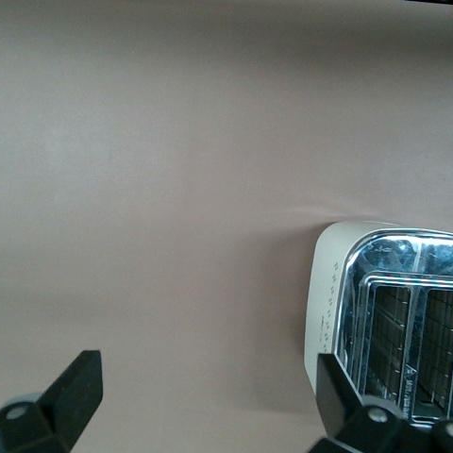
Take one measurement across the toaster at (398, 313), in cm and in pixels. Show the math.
Actual size ≈ 18.8 cm
Edge pixels: (387, 403), (409, 229)
Apparent size = √((409 − 387)² + (403 − 229)²) = 175 px
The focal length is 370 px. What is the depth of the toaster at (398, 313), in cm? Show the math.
Distance = focal length × actual size ÷ apparent size = 370 × 18.8 ÷ 175 = 39.7 cm
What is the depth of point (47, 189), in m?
0.54
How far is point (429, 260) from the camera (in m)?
0.36
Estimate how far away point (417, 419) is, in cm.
37.4
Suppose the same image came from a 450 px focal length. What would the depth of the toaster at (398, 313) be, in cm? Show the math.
Distance = focal length × actual size ÷ apparent size = 450 × 18.8 ÷ 175 = 48.3 cm
